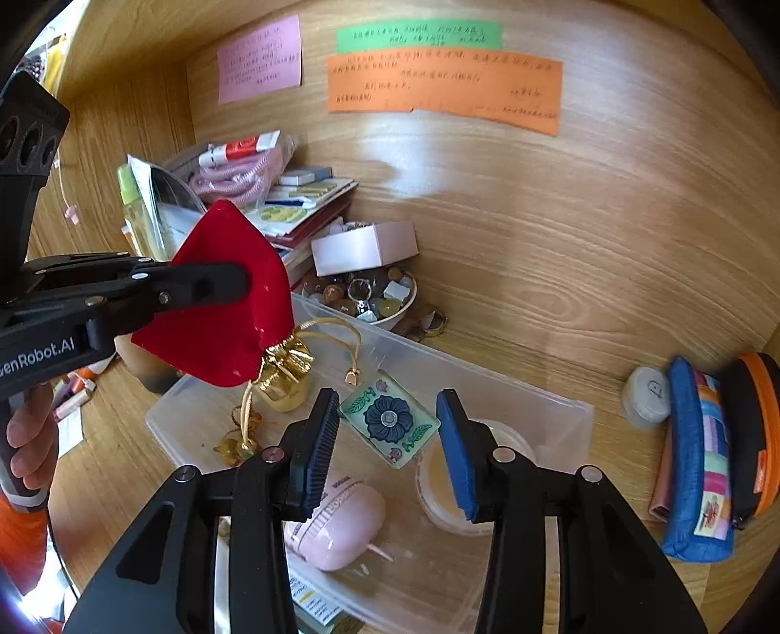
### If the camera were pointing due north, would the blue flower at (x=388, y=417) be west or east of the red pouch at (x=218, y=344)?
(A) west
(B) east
B

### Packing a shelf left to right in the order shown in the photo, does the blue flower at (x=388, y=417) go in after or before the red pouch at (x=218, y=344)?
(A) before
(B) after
B

